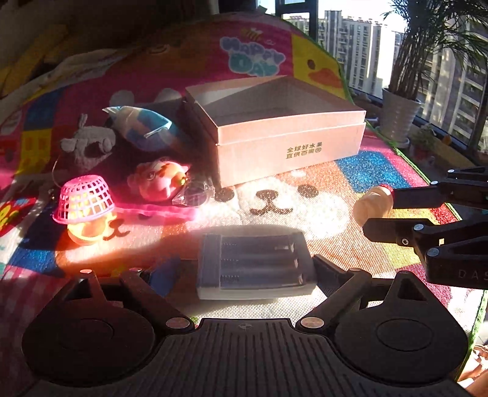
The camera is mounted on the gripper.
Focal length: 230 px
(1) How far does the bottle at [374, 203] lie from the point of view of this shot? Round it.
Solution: 15 centimeters
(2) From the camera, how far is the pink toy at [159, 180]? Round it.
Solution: 19 centimeters
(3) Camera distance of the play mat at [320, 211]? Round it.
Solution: 21 centimeters
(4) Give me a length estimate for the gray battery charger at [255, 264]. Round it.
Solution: 7 centimeters
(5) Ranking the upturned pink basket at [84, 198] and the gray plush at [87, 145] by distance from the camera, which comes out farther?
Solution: the gray plush
